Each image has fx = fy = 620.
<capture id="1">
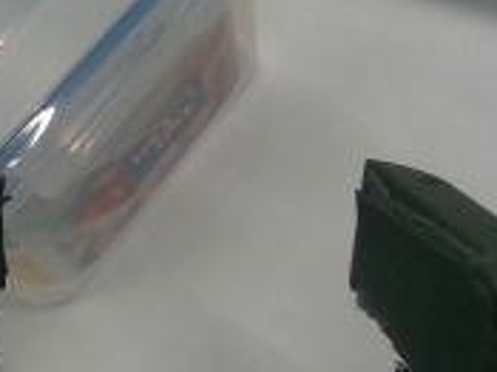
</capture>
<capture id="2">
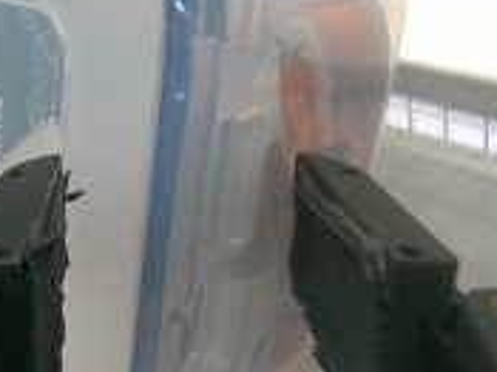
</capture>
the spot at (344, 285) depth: 85 millimetres
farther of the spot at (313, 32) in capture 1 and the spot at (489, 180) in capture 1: the spot at (313, 32) in capture 1
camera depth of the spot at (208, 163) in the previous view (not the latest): 199 millimetres
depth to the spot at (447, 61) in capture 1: 210 millimetres
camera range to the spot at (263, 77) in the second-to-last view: 214 millimetres
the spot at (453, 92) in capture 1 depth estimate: 204 millimetres
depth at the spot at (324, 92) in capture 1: 209 millimetres
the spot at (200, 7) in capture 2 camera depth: 80 millimetres
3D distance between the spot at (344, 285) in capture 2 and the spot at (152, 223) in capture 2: 28 millimetres
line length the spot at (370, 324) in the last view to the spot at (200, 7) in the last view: 45 millimetres
